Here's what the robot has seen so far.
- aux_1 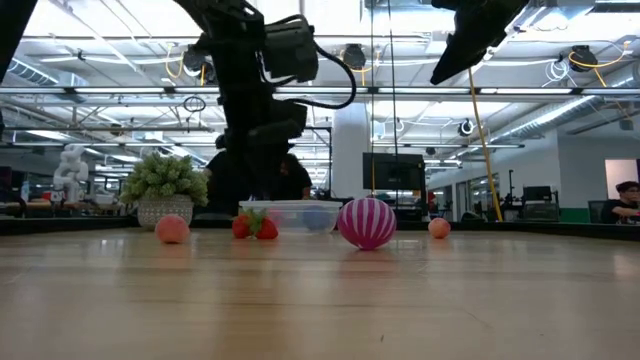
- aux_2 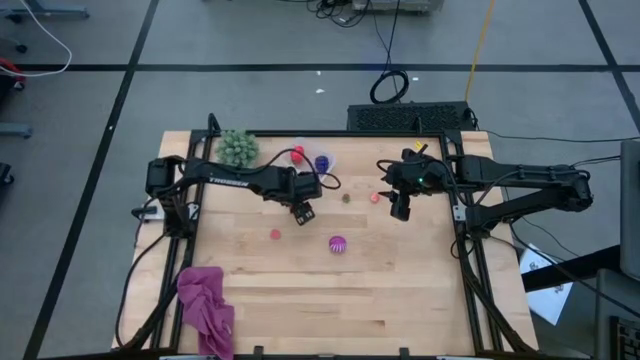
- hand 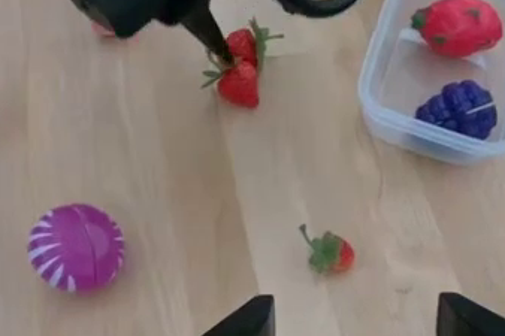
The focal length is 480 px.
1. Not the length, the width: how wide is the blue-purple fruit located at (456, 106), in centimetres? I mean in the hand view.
4.9 cm
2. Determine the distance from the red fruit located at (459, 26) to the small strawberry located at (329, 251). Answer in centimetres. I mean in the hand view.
21.5 cm
